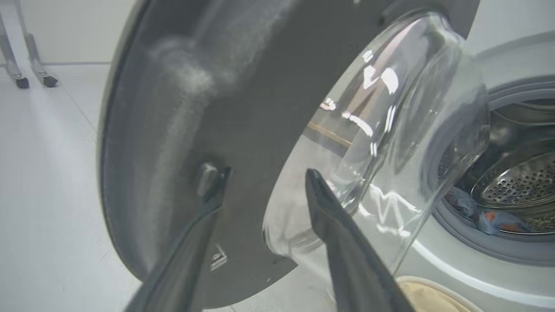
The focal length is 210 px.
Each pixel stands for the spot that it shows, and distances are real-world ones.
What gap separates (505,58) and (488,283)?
43.8 centimetres

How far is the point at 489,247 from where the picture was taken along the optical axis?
1.315 ft

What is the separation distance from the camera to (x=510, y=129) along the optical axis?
22.11 inches

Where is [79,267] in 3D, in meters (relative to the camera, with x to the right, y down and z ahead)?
(-0.475, 0.281, 0.487)

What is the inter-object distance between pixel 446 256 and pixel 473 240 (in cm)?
6.8

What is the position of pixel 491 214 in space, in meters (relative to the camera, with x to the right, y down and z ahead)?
(0.463, 0.138, 0.435)

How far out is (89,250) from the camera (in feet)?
1.704

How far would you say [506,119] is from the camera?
1.832 ft

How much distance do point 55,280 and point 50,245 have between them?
0.321ft

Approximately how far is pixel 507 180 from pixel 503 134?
5.58 inches

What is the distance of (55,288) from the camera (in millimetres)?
438

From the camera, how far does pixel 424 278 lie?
45.0 cm

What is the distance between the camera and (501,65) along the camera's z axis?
1.019 ft

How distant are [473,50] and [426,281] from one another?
1.501 ft

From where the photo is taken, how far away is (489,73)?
0.323 metres

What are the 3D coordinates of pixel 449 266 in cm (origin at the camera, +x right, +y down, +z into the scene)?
(38.1, 25.6, 45.2)

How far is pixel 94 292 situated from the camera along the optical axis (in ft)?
1.493
